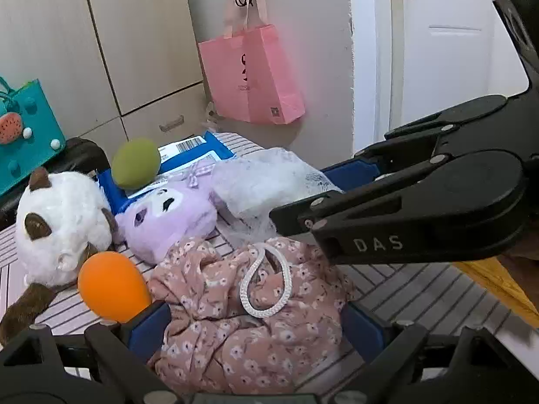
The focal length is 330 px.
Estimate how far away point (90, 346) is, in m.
0.082
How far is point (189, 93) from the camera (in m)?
1.075
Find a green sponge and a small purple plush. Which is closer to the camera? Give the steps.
Green sponge: at (135, 164), depth ≈ 24.3 cm
Small purple plush: at (176, 211), depth ≈ 19.8 cm
Comparison: 19.8 < 24.3
Answer: small purple plush
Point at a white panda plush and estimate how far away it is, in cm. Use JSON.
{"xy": [65, 223], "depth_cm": 18.1}
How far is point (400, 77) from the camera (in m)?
0.675
